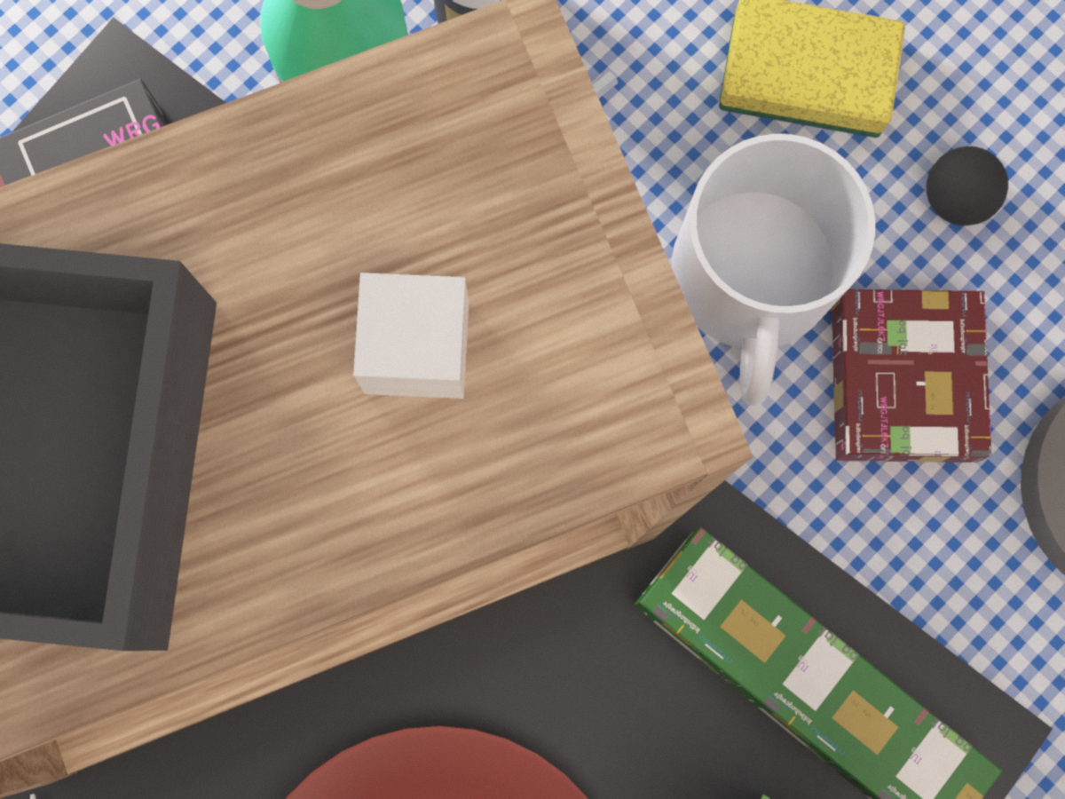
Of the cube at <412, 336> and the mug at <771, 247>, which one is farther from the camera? The mug.
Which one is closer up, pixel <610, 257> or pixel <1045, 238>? Pixel <610, 257>.
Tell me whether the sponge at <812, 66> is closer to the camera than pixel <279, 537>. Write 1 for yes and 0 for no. 0
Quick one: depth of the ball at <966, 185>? Roughly 0.70 m.
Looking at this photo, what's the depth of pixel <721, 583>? Roughly 0.66 m.
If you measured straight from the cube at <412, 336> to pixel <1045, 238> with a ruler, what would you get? Roughly 0.47 m.
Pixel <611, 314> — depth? Roughly 0.41 m.
